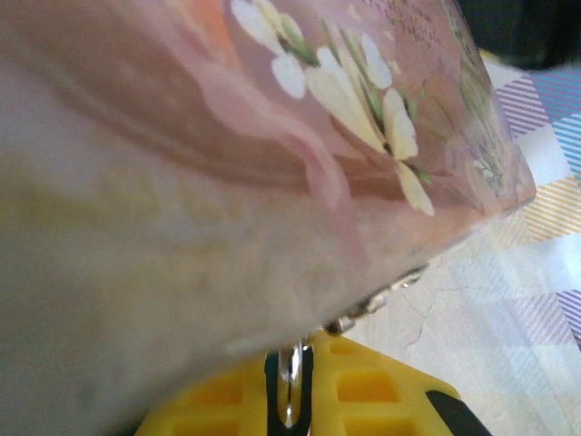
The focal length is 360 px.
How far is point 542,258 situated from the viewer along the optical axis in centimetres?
59.4

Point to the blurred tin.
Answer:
[272,136]

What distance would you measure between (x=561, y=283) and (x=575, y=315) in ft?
0.179

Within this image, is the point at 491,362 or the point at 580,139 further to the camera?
the point at 580,139

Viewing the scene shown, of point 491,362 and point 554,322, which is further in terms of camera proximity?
point 554,322

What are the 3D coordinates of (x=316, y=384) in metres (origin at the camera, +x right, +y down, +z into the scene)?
(0.006, 0.031, 0.066)

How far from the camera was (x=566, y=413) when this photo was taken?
0.374m

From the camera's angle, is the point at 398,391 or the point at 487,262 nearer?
the point at 398,391

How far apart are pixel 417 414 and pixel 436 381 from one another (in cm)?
1.3

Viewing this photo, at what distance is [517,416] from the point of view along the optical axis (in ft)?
0.913

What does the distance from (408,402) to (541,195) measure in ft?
2.174

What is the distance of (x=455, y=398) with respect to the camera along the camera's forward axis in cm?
6.2

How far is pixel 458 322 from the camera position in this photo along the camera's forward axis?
10.01 inches

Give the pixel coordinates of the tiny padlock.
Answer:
(290, 386)

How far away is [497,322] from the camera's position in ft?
1.023

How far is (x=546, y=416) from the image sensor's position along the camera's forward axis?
12.78 inches

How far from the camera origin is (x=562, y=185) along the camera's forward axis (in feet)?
1.846

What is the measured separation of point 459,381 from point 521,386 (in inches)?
4.95

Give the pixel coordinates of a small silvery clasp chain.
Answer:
[382, 292]

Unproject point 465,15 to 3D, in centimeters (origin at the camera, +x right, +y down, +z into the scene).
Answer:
(7.8, -8.9, 15.3)
